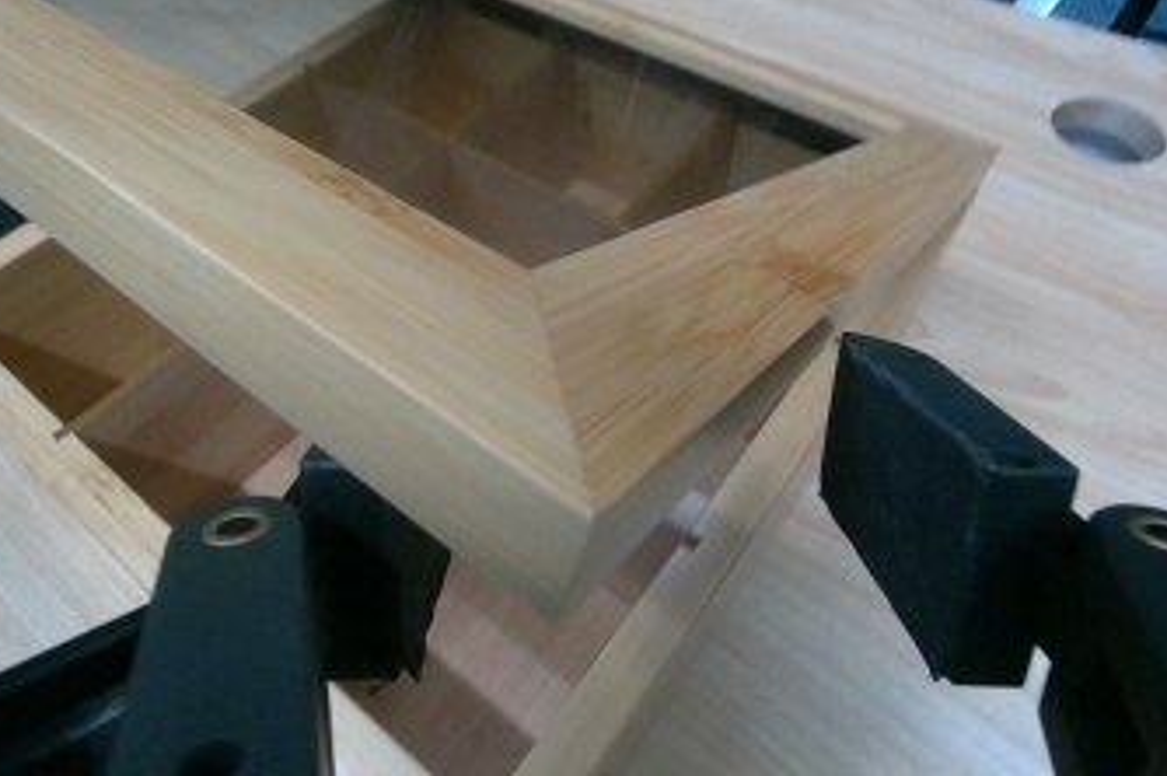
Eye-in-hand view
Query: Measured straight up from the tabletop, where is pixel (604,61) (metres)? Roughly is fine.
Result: 0.07
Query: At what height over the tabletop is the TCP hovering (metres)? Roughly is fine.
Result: 0.14
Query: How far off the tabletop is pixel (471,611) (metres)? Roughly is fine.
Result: 0.00
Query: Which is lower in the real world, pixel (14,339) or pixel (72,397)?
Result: pixel (72,397)
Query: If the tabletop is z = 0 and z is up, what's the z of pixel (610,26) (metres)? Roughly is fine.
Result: 0.08
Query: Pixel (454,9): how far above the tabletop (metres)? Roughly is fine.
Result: 0.06
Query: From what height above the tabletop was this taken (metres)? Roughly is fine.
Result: 0.23
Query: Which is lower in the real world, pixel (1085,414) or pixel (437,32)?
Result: pixel (1085,414)
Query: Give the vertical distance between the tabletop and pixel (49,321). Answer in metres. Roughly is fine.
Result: 0.05
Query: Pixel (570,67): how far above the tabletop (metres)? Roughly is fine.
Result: 0.06
